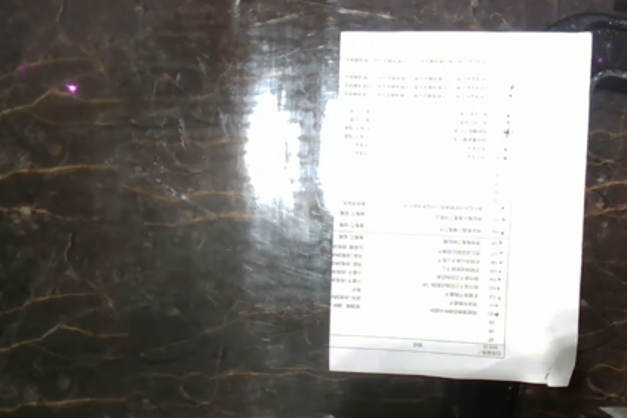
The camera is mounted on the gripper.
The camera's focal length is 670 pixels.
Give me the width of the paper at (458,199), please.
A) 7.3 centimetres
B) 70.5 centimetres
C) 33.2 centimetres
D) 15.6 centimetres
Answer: D) 15.6 centimetres
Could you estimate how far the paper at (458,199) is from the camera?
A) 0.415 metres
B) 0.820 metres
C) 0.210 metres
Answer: A) 0.415 metres
